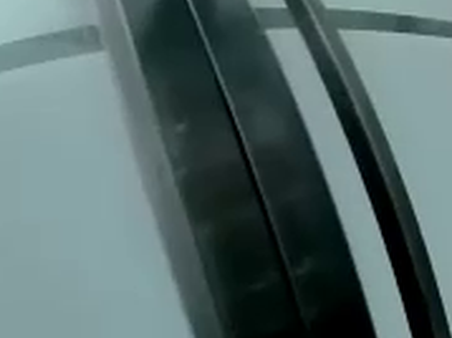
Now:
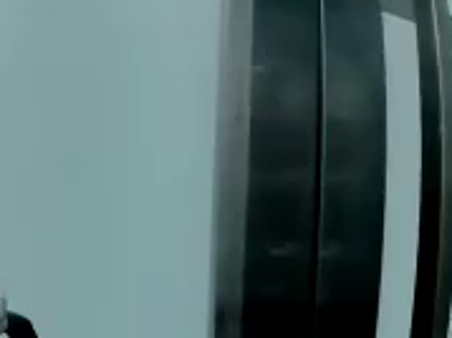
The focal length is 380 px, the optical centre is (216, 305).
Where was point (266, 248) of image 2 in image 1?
[244, 288]
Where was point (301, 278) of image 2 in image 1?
[281, 305]
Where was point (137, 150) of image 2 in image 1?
[81, 239]
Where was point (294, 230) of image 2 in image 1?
[262, 263]
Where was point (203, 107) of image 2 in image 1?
[130, 177]
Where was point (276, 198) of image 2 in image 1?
[235, 238]
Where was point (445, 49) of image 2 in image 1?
[334, 41]
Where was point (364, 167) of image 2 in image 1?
[302, 179]
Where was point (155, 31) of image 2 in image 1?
[62, 123]
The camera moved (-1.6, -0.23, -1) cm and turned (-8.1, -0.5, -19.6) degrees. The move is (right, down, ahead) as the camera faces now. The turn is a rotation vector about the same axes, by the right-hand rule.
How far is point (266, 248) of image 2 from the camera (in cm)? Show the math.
Match in image 1: (244, 288)
Lens distortion: small
Corrected for the turn = (244, 288) rotated by (8.1, 0.5, 19.6) degrees = (261, 246)
Parallax in x = 261 - 266 = -5 px, too small to triangulate
Estimated depth ≈ 43.2 cm
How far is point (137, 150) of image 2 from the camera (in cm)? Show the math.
Match in image 1: (81, 239)
Lens distortion: too large to triangulate
Estimated depth ≈ 39.7 cm
